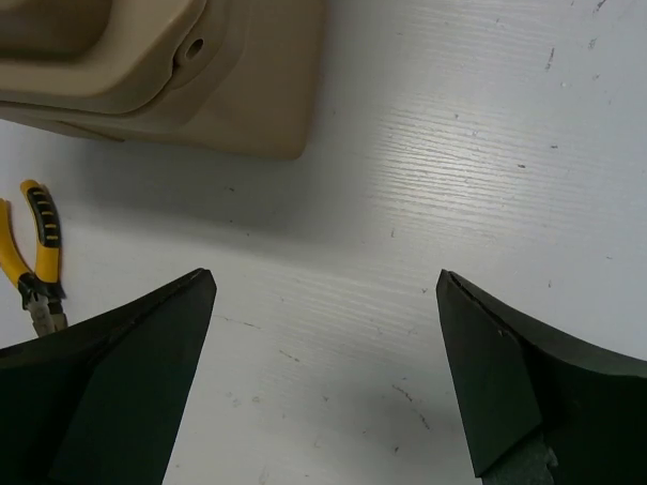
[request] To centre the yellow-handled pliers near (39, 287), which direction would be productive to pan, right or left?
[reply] left
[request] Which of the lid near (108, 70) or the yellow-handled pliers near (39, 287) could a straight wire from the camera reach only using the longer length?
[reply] the yellow-handled pliers
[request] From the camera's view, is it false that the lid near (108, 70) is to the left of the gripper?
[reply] no
